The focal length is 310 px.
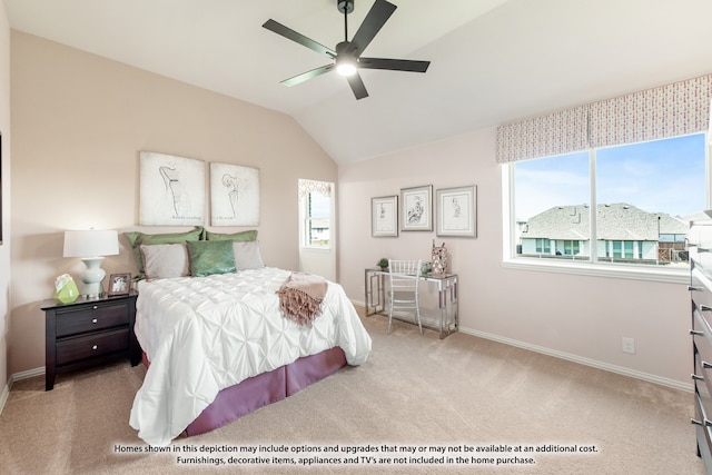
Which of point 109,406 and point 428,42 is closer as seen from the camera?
point 109,406

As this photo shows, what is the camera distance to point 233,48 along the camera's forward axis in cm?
297

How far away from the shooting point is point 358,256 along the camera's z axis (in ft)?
16.7

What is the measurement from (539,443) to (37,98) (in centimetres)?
482

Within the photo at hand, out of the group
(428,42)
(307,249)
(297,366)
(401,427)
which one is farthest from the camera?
(307,249)

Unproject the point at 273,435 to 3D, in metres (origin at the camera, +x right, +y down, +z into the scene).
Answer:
(-0.52, 1.23, 1.92)

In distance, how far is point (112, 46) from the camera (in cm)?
297

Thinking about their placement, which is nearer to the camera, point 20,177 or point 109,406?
point 109,406

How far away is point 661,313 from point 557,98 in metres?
2.07

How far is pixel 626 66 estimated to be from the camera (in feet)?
8.08

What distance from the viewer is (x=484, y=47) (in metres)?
2.73

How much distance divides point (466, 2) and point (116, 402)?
4.00 m

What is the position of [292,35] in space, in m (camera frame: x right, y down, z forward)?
(-0.44, -1.40, 2.12)

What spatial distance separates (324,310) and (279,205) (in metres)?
2.43

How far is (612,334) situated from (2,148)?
527 centimetres

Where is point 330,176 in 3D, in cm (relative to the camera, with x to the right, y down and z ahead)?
(-43, -105, 530)

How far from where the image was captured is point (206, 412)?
194 centimetres

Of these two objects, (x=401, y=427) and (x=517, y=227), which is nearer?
(x=401, y=427)

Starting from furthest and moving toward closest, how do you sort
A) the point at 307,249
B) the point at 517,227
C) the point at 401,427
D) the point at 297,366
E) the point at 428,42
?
the point at 307,249 > the point at 517,227 > the point at 428,42 > the point at 297,366 > the point at 401,427

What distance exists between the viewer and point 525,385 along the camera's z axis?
250 cm

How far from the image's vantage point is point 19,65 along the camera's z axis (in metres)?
2.73

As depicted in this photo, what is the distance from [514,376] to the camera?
8.71 ft

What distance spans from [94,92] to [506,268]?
15.4 feet
